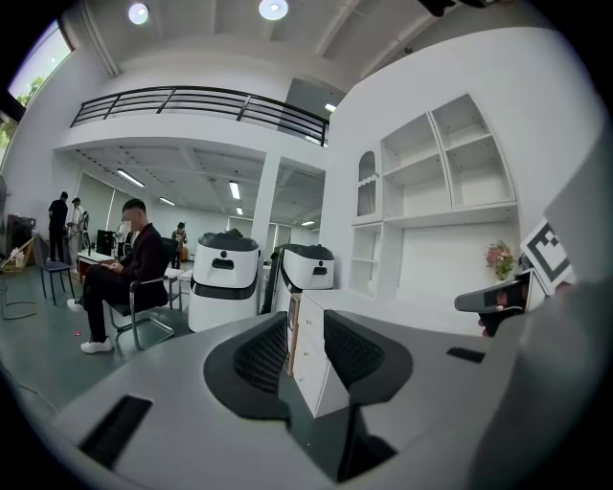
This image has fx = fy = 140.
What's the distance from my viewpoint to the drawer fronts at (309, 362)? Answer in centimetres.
70.6 cm

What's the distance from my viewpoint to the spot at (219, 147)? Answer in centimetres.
171.7 cm

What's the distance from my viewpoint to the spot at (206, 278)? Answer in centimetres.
94.3 cm

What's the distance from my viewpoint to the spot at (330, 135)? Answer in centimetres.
224.4 cm

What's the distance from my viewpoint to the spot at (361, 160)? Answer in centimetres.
105.0 cm

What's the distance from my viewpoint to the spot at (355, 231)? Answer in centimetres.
108.5 cm

